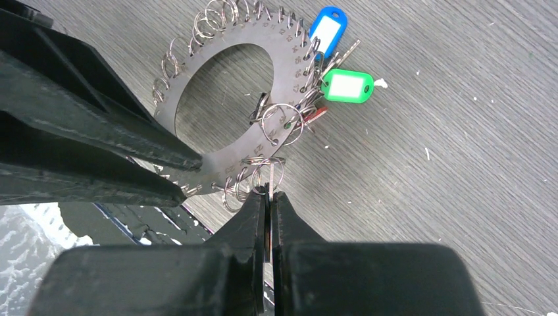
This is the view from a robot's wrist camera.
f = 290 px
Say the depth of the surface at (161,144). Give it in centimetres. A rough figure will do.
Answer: about 11 centimetres
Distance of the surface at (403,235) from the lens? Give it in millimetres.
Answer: about 230 millimetres
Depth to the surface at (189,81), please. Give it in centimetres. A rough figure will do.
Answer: about 23 centimetres
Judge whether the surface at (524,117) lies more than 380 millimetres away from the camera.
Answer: no
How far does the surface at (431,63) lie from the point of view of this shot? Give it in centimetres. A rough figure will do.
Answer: about 21 centimetres
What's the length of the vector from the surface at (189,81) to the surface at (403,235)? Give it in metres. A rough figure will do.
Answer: about 0.21 metres
